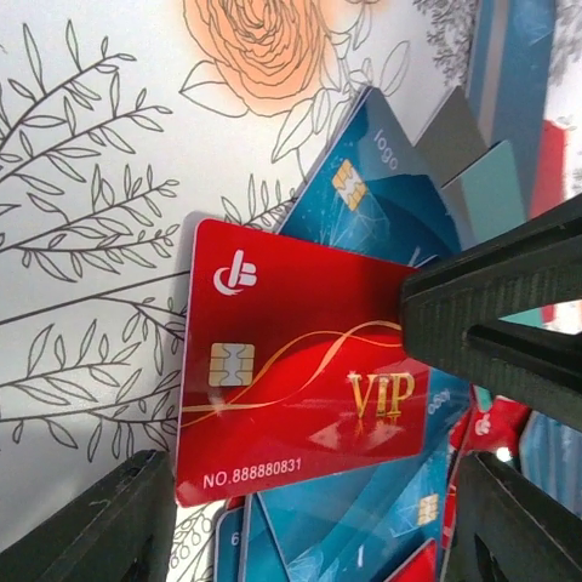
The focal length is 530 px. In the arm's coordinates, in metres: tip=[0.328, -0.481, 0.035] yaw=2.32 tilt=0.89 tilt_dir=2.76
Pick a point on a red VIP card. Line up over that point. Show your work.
Red VIP card: pixel (302, 409)
Going straight down, the gripper lands at: (246, 451)
Offset right in the image: about 0.016 m
Offset up in the image: about 0.006 m
Image right, in the arm's axes = (cos(yaw), sin(yaw)) = (cos(2.32), sin(2.32)) = (-0.681, 0.732)
Image up, in the arm's axes = (-sin(yaw), cos(yaw)) = (-0.732, -0.681)
Move = offset right * image right + offset up * image up = 0.016 * (-0.681, 0.732) + 0.006 * (-0.732, -0.681) = (-0.015, 0.008) m
New position = tip + move = (0.328, -0.481) + (-0.015, 0.008) = (0.313, -0.473) m
Distance to move = sqrt((-0.015)^2 + 0.008^2) = 0.017 m
Lined up already (within 0.02 m)? 0.017 < 0.02, so yes
